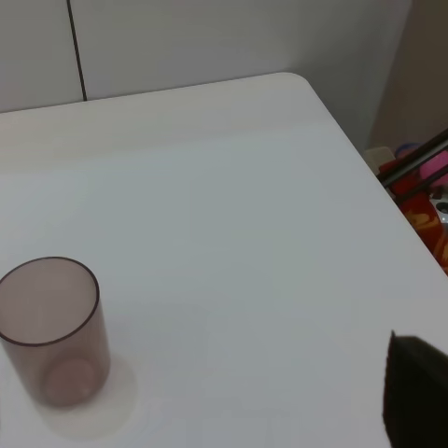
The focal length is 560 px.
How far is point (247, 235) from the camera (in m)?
0.51
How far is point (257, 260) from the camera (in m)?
0.49
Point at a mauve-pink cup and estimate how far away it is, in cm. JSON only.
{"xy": [44, 310], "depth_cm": 39.6}
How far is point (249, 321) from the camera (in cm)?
44.5
